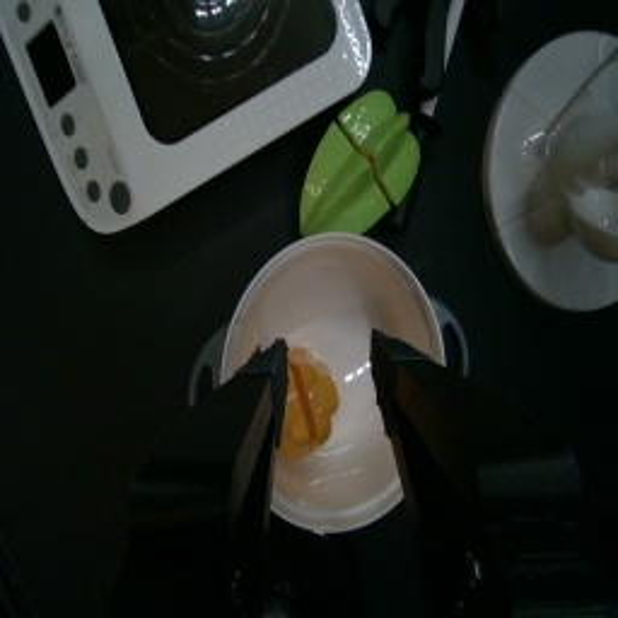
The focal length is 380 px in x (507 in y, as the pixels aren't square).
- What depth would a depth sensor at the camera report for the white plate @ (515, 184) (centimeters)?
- 24.1 centimeters
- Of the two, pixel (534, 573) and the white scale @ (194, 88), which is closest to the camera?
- pixel (534, 573)
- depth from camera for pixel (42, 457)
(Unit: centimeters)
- 22.1 centimeters
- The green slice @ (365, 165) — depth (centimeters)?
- 20.0 centimeters
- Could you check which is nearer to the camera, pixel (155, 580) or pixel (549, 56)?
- pixel (155, 580)
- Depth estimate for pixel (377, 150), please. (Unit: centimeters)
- 19.9 centimeters
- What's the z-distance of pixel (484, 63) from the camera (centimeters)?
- 24.3 centimeters
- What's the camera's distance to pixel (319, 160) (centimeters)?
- 20.7 centimeters
